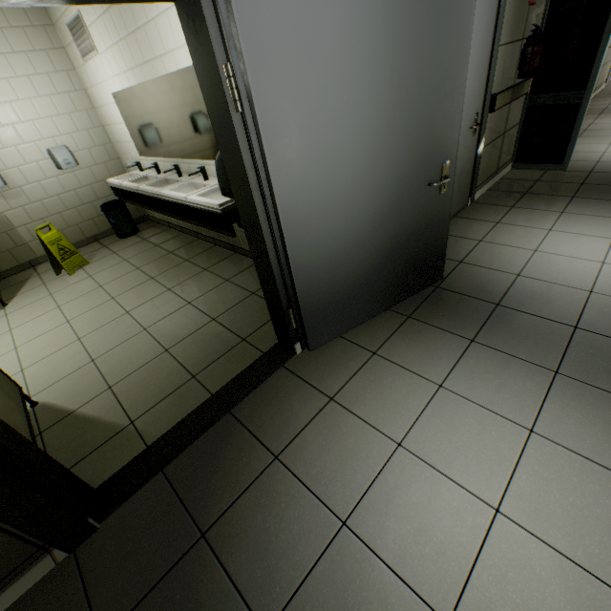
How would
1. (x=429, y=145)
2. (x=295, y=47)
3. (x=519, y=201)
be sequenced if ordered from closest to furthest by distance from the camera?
1. (x=295, y=47)
2. (x=429, y=145)
3. (x=519, y=201)

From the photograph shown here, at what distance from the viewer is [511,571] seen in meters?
1.24

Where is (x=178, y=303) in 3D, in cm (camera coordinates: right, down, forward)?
(-139, -3, 332)

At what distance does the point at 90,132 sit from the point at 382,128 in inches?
210

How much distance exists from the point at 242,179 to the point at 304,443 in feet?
5.10

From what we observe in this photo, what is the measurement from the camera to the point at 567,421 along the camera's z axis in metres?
1.67

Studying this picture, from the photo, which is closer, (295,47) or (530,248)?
(295,47)

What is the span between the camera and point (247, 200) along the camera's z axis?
1.73 m

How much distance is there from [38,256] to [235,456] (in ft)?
17.4

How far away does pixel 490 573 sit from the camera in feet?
4.09

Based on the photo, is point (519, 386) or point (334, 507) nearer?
point (334, 507)

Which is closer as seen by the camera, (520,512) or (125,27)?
(520,512)

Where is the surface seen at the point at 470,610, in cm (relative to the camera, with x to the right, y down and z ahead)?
(63, 117, 118)

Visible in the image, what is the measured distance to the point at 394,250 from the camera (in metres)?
2.31

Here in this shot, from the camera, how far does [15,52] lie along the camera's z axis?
13.5ft

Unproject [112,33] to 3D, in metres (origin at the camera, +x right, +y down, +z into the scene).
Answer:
(-2.13, -2.99, 3.37)

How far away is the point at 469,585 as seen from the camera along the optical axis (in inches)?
48.4

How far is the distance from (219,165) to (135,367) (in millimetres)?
1839

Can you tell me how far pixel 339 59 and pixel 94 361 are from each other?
2972 millimetres

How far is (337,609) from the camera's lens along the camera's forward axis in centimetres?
124

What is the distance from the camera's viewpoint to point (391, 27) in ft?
5.07

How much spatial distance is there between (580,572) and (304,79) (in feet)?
7.89

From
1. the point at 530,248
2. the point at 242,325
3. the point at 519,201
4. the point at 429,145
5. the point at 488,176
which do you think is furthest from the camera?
the point at 488,176
